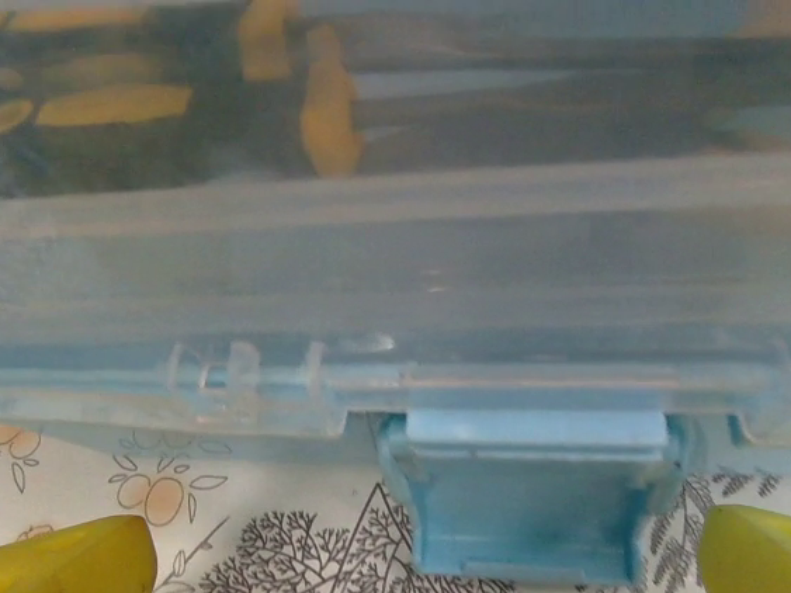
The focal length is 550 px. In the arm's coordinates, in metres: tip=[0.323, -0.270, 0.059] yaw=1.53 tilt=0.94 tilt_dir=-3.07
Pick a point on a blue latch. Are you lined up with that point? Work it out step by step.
Blue latch: at (523, 492)
Spot straight below the gripper: (453, 561)
Offset right in the picture ≈ 0.017 m
Offset up in the picture ≈ 0.002 m
Picture right, in the arm's axes = (cos(yaw), sin(yaw)) = (cos(1.53), sin(1.53)) = (0.041, 0.999)
Picture up, in the arm's axes = (-sin(yaw), cos(yaw)) = (-0.999, 0.041)
Move = offset right × picture right + offset up × picture up = 0.017 × (0.041, 0.999) + 0.002 × (-0.999, 0.041) = (-0.001, 0.017) m
Target = tip + move = (0.323, -0.270) + (-0.001, 0.017) = (0.322, -0.253) m
Length of the move = √((-0.001)² + 0.017²) = 0.017 m
Lined up (within 0.02 m)? 0.017 < 0.02, so yes
